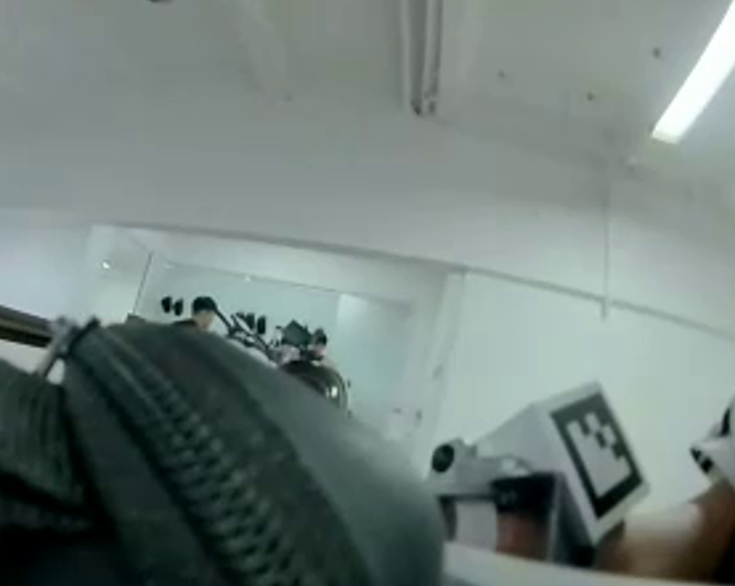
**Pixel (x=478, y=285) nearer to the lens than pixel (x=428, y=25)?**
No

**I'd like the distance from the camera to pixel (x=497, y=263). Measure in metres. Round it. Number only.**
3.2

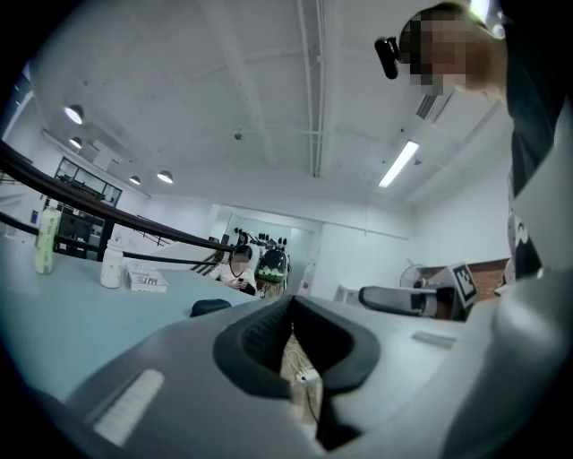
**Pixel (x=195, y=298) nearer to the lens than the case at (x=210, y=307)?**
No

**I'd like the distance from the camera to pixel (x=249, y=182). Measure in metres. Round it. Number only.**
3.9

